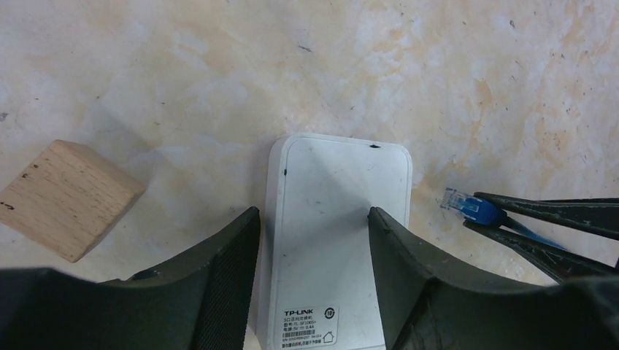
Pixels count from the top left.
Question: How big is the gap between the gripper tips and the small wood block in metres? Number only.
Answer: 0.09

